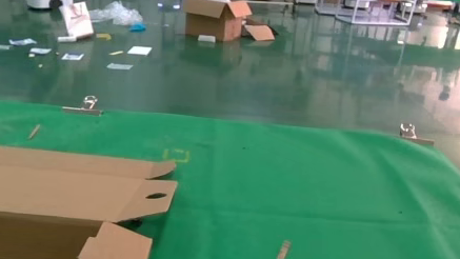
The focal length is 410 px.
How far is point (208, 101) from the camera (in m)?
2.841
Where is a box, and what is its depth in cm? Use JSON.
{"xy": [218, 19], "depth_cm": 409.5}
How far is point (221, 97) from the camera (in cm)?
292.9
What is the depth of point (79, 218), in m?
0.409
